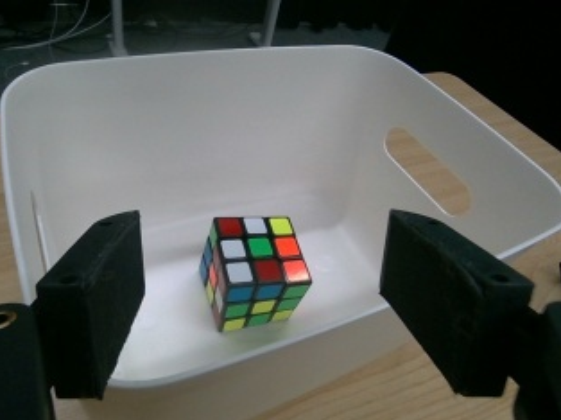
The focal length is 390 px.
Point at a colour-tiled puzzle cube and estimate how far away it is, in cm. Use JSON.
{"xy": [253, 268], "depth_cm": 24.4}
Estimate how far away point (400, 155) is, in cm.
45.8
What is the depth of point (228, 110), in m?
0.28
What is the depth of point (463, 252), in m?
0.08
